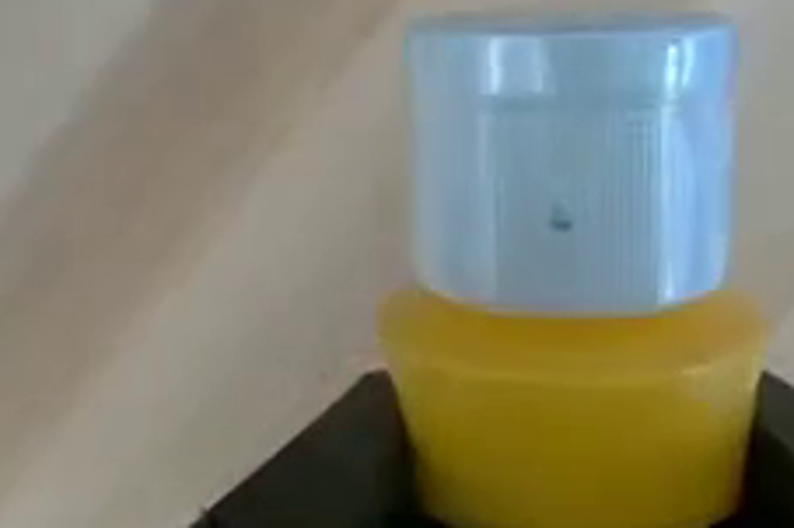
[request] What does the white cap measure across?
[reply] about 24 mm
